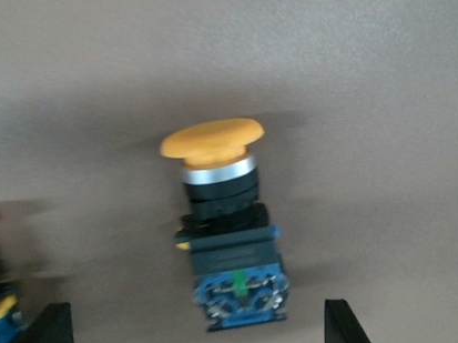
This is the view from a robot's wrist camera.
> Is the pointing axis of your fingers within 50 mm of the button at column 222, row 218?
yes
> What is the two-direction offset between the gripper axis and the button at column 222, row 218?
right: 9 mm, up: 33 mm
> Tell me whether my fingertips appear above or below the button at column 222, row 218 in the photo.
below
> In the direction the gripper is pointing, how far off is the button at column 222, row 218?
9 mm
